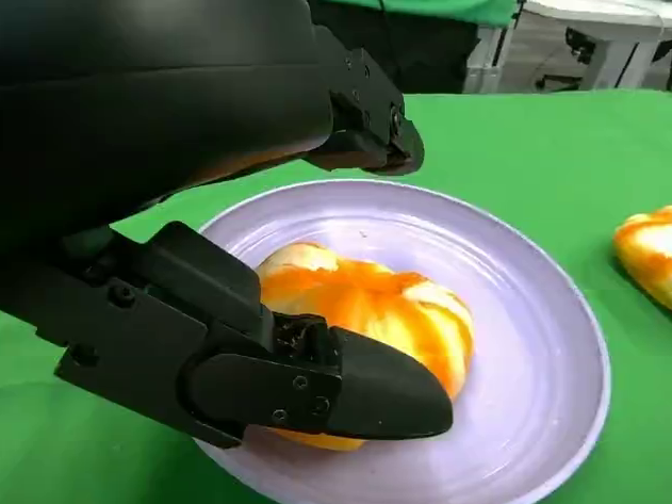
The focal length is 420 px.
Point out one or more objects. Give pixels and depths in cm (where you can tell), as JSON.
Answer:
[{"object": "bread", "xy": [369, 308]}, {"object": "plate", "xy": [527, 316], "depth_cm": 20.7}]

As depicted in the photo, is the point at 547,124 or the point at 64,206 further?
the point at 547,124

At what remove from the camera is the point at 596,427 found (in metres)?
0.146

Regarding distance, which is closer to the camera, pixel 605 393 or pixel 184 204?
pixel 605 393

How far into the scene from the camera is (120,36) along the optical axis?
5.7cm

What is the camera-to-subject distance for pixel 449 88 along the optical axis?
0.816 meters

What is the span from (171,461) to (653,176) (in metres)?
0.424

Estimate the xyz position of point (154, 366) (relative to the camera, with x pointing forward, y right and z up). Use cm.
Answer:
(8.4, -3.6, -2.3)

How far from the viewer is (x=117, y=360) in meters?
0.082

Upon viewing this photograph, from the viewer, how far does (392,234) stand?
25.1 cm

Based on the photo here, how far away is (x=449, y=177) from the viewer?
0.337m

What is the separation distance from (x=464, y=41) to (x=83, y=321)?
0.845 metres

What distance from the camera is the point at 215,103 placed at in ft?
0.212

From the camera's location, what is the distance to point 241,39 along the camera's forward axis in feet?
0.223

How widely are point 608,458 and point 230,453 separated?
144 millimetres

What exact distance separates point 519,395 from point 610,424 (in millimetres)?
39

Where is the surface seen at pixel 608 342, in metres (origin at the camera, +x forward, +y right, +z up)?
(0.208, 0.138, -0.046)

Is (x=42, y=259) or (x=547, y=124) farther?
(x=547, y=124)
